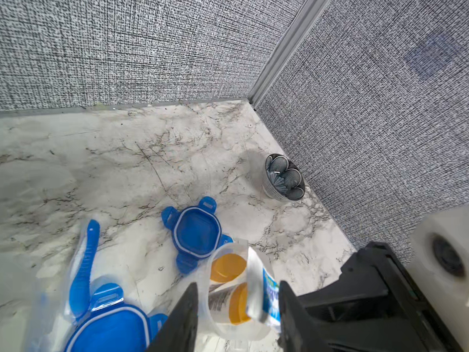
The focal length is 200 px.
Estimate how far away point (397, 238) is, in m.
0.533
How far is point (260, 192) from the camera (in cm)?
45.4
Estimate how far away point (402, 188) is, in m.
0.493
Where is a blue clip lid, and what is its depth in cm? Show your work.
Position in the image: (194, 224)
Opposite edges: (173, 241), (219, 222)
Span in pixels = sqrt((219 - 173)**2 + (241 - 222)**2) = 50 px
True span ~ 8.3 cm
Distance from the camera = focal length * true span / span in pixels = 200 * 8.3 / 50 = 33.2 cm
